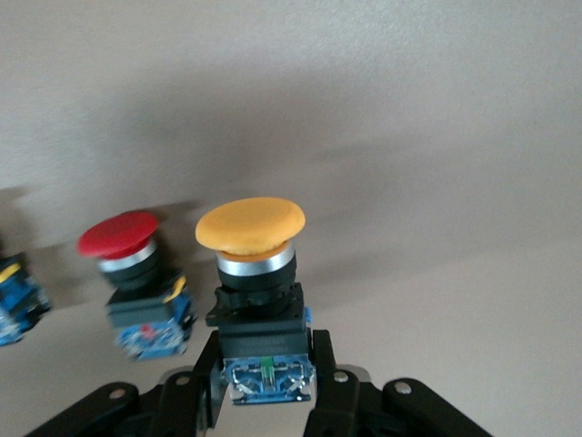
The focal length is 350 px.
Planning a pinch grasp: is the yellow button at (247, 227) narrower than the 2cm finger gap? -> No
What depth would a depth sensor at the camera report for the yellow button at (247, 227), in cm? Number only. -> 12.3
